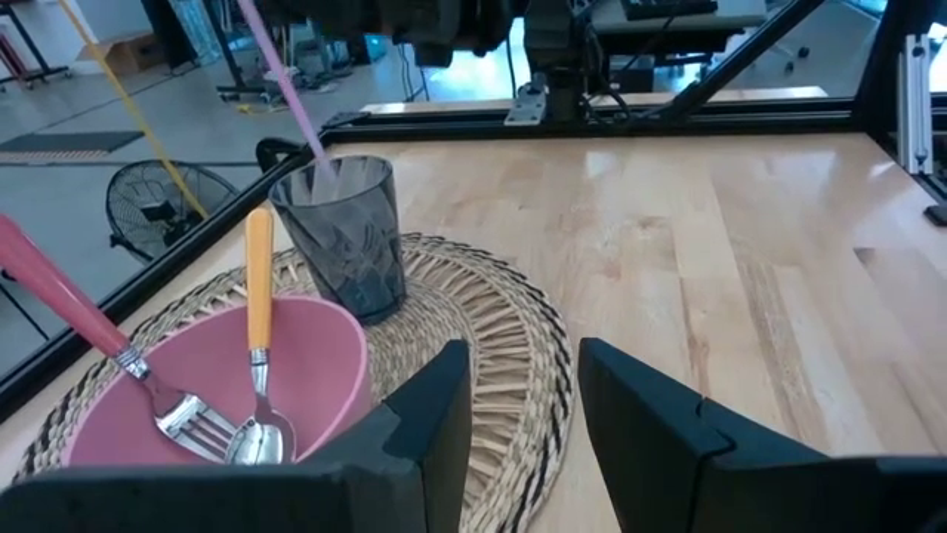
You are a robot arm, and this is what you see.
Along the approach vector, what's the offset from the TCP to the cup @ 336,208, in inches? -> 8.6 in.
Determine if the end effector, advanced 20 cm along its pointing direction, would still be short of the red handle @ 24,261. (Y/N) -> N
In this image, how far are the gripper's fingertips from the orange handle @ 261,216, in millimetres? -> The orange handle @ 261,216 is 262 mm away.
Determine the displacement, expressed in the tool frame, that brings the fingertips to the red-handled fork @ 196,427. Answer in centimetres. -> The gripper should go 17.8 cm left, 12.9 cm down and 13.7 cm forward.
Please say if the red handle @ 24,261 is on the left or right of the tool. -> Pretty sure it's left.
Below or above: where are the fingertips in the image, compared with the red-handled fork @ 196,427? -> In the image, the fingertips are above the red-handled fork @ 196,427.
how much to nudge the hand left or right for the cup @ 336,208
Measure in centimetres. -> Around 10.5 cm left.
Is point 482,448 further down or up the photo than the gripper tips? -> In the photo, point 482,448 appears further down.
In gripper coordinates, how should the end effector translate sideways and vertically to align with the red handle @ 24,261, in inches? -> The sideways and vertical offset from the gripper's axis to the red handle @ 24,261 is 9.6 in left and 0.9 in down.
